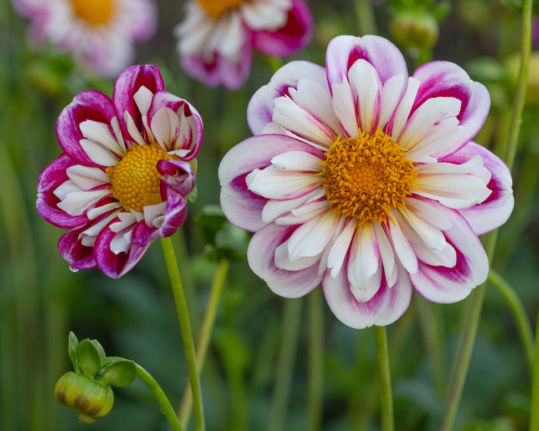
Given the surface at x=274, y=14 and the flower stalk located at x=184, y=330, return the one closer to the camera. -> flower stalk located at x=184, y=330
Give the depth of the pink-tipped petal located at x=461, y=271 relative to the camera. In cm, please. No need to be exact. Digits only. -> 28
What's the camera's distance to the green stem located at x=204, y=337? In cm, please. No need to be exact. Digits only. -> 33
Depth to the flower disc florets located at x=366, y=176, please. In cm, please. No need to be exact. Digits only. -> 29
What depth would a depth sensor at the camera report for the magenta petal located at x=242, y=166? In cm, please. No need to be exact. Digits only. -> 28
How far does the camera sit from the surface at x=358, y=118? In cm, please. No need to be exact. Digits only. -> 29
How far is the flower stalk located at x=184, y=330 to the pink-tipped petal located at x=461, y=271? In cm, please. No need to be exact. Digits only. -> 9
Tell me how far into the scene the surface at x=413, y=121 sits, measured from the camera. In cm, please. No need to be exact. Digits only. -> 28
